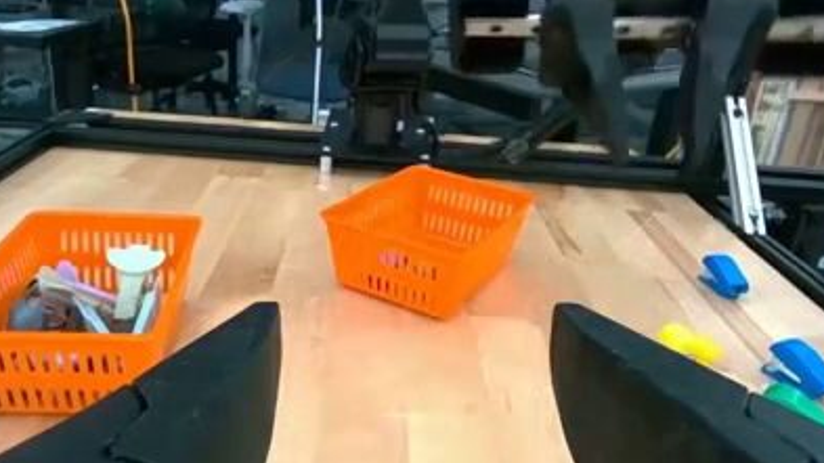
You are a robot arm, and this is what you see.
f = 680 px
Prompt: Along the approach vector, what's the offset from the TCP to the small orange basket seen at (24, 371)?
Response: 18.8 centimetres.

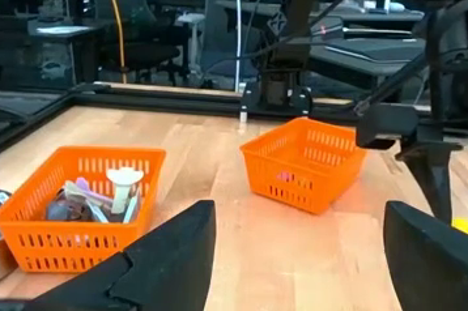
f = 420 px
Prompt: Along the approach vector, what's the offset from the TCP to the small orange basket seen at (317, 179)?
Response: 31.5 centimetres.

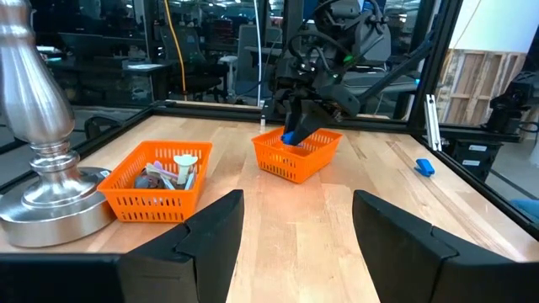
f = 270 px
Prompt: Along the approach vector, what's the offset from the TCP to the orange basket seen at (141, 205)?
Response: 19.1 centimetres.

